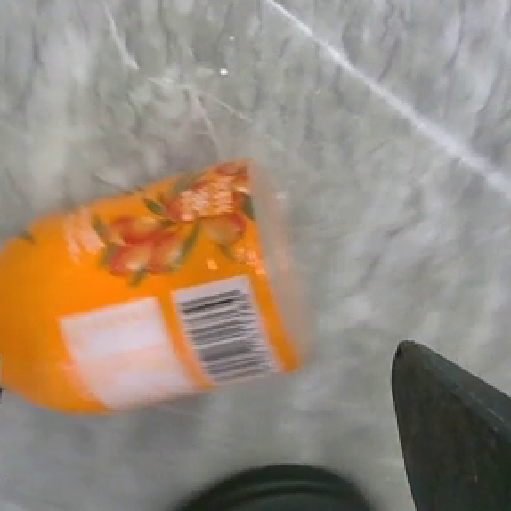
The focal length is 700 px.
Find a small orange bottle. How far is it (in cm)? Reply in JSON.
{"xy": [152, 294], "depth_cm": 17.7}
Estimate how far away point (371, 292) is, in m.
0.269
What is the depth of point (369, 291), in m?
0.268
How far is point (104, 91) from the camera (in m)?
0.219
